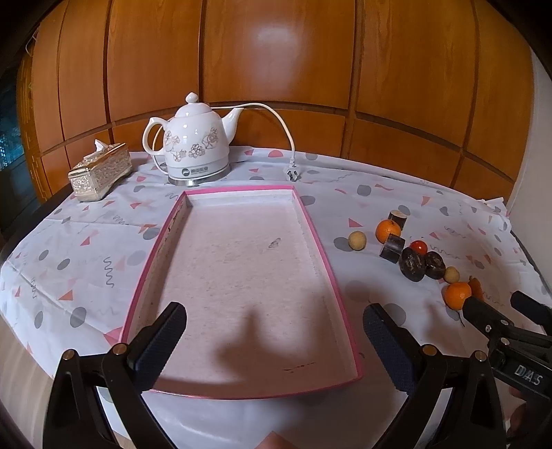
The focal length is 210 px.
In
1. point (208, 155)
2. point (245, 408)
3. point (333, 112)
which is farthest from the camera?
point (333, 112)

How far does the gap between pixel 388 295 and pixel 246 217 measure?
0.224 metres

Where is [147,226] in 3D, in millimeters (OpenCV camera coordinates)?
(-206, -23, 301)

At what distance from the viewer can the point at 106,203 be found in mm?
367

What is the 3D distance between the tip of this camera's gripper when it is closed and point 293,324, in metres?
0.072

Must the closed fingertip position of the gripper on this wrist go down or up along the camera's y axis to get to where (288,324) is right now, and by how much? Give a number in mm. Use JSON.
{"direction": "down", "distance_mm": 43}

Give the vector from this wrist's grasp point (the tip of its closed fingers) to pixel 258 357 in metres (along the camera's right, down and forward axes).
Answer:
(-0.013, 0.063, 0.028)

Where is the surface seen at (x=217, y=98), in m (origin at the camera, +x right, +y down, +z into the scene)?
(-0.145, -0.367, 0.446)

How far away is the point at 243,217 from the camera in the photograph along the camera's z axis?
1.045 feet

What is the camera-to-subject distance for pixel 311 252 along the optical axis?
257mm

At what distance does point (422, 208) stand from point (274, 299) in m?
0.409

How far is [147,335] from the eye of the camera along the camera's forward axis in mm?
71

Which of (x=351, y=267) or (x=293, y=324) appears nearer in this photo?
(x=293, y=324)

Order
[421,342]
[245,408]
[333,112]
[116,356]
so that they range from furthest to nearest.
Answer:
[333,112] → [421,342] → [245,408] → [116,356]

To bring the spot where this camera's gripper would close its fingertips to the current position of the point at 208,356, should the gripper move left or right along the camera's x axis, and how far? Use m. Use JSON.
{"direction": "left", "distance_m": 0.056}

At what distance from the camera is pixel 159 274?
0.217 metres

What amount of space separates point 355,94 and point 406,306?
47.9 centimetres

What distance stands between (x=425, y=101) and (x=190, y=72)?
62.5 cm

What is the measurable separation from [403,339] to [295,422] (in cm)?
11.6

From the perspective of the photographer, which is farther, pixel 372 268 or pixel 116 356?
pixel 372 268

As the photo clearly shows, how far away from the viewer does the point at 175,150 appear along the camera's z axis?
1.207 ft

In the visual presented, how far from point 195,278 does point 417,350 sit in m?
0.215

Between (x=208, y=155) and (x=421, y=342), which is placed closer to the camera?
(x=421, y=342)

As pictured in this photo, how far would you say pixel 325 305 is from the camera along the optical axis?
20.2 cm

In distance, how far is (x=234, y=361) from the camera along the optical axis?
0.508ft

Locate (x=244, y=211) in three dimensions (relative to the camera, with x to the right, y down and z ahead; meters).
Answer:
(-0.047, -0.045, 0.330)

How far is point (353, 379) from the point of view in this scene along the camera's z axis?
0.120 metres
